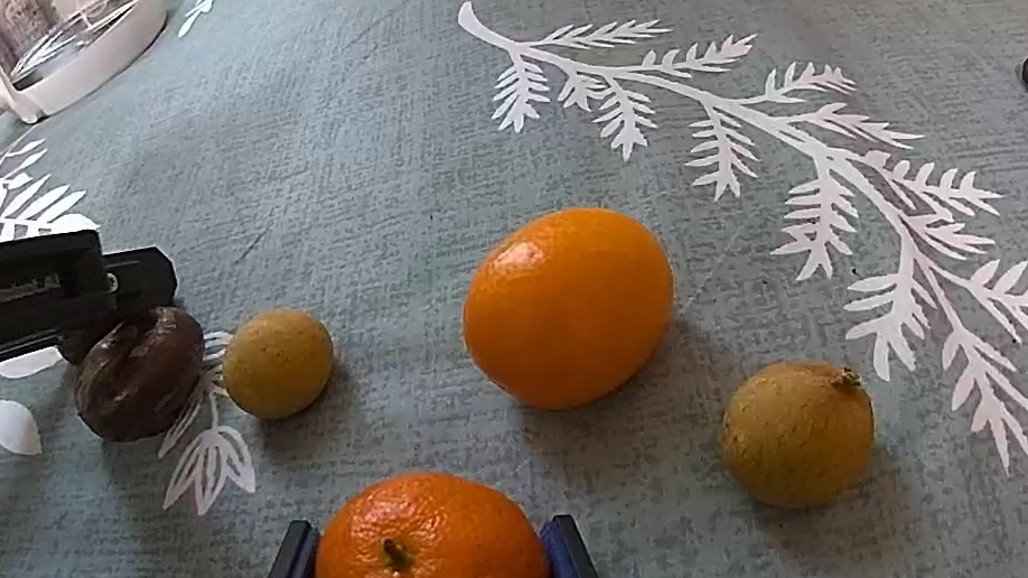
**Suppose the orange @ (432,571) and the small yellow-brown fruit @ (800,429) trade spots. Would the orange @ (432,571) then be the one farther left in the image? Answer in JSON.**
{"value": "no"}

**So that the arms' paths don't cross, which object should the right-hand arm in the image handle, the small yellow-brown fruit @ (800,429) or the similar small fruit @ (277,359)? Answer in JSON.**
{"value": "the small yellow-brown fruit"}

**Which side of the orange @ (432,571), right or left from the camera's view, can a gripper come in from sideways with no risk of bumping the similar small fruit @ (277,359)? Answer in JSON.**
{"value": "right"}

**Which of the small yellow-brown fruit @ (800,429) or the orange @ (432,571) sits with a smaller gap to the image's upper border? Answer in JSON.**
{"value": "the small yellow-brown fruit"}

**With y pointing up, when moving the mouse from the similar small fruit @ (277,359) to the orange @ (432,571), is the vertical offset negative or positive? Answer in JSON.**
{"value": "negative"}

